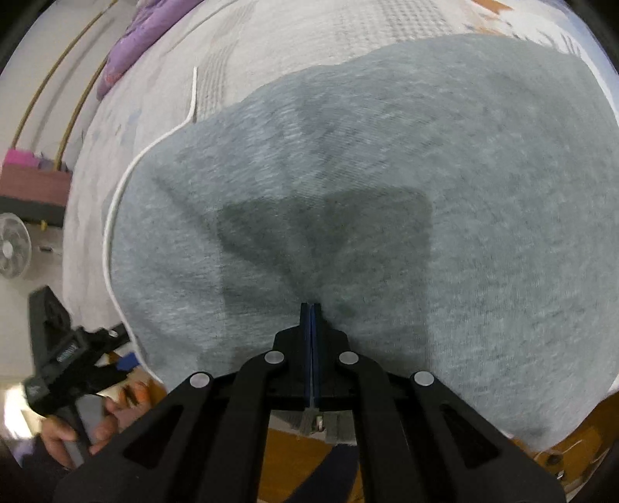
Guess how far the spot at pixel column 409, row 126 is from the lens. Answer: Approx. 10.3 cm.
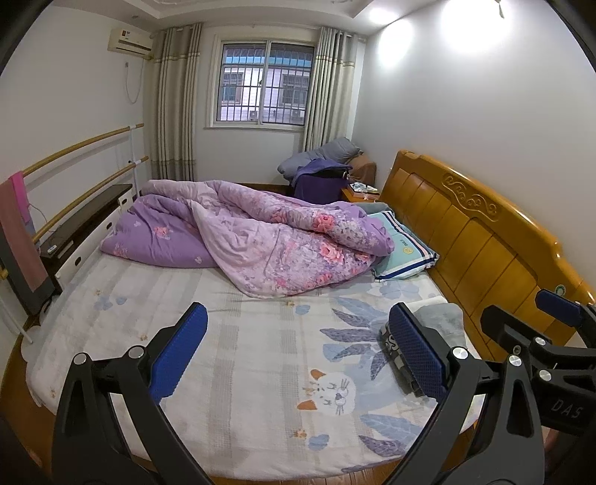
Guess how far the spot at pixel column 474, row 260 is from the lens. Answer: Approx. 86.2 cm.
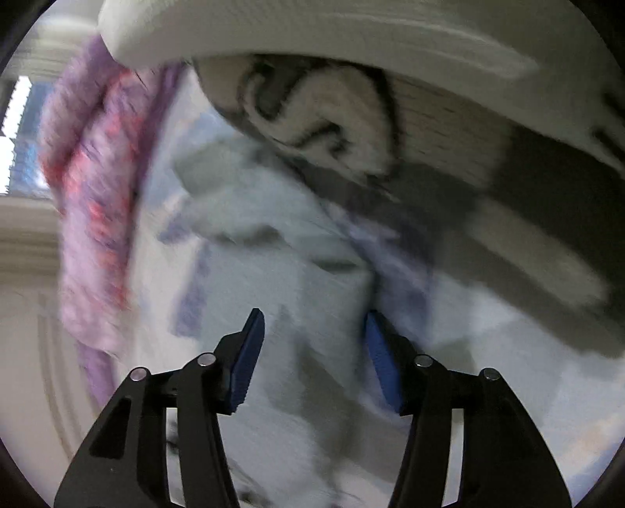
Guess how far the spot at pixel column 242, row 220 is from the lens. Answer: Approx. 19.0 cm.
